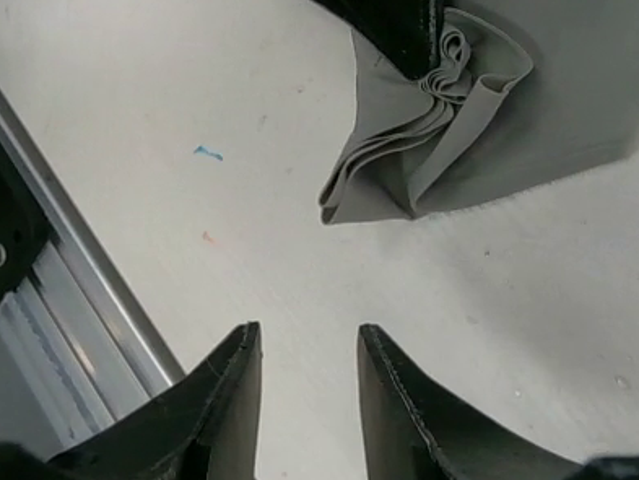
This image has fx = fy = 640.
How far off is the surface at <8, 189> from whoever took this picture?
Roughly 334 millimeters.
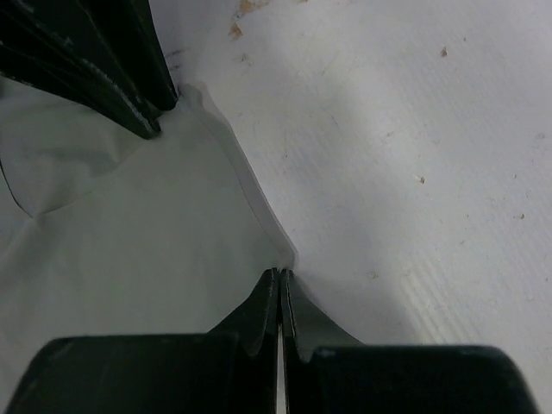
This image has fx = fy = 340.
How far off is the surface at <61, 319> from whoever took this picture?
Roughly 175 millimeters.
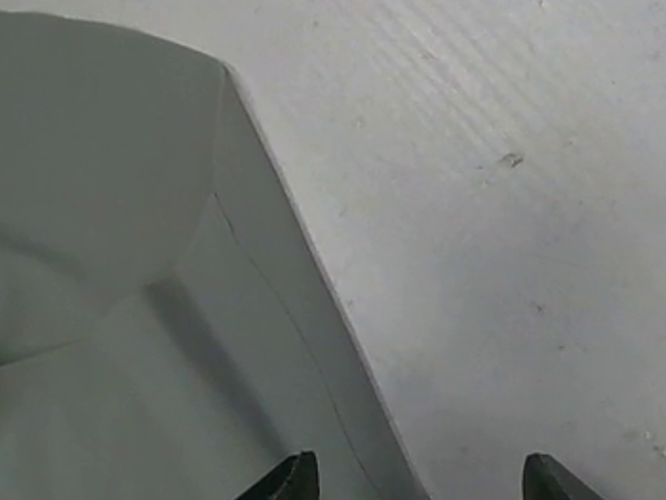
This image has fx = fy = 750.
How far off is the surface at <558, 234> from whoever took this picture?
Roughly 167 millimeters.
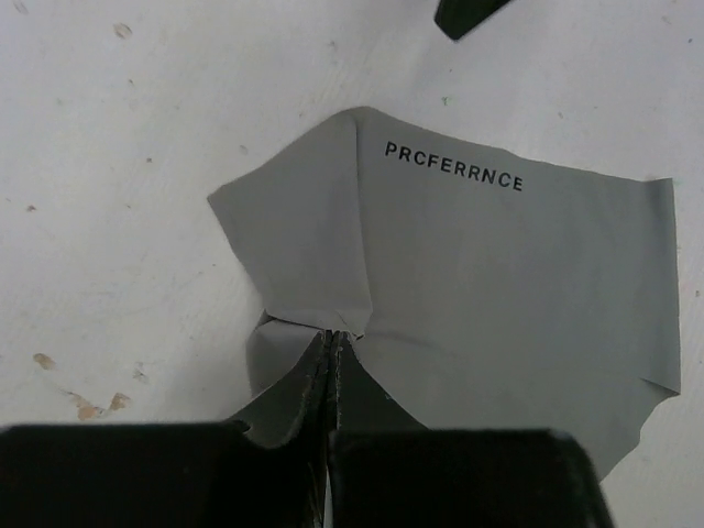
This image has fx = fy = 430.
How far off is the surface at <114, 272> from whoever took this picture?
Roughly 201 millimeters.
